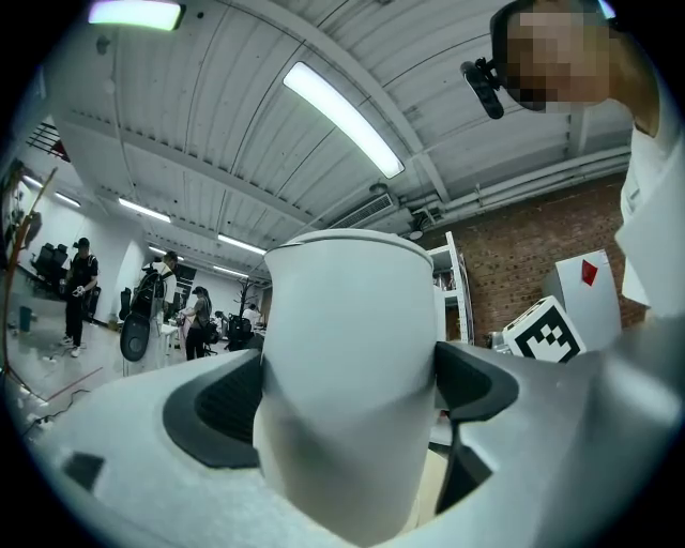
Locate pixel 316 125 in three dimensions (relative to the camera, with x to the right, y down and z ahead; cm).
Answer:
(-30.1, -147.8, 128.2)

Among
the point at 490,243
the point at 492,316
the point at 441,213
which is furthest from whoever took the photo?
the point at 441,213

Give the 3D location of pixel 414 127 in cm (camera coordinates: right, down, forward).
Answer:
(67.6, -143.0, 120.6)

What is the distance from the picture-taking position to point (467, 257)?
1.744 meters

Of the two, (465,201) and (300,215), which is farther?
(300,215)

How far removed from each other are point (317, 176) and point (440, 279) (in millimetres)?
1919

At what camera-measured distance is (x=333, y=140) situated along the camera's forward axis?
4.715 feet

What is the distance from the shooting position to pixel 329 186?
2057 millimetres

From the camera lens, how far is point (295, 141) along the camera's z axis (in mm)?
1446

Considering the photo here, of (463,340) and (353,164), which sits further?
(353,164)

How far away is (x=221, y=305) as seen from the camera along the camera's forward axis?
15.413ft

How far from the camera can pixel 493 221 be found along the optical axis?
5.141ft

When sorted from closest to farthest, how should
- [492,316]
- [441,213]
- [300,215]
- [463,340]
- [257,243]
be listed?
[463,340] → [492,316] → [441,213] → [300,215] → [257,243]

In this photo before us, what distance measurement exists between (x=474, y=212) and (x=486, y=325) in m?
1.440

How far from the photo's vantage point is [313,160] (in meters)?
1.670

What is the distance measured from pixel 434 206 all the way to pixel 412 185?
40.8 cm

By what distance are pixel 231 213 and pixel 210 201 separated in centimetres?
45.0

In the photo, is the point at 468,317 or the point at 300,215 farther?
the point at 300,215

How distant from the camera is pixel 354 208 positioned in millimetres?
2431

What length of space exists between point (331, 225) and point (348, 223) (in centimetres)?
52.2

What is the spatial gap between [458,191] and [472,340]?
1.956 m

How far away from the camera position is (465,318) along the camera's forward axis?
1.088 metres

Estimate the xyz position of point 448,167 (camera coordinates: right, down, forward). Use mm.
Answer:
(1250, -1279, 1568)
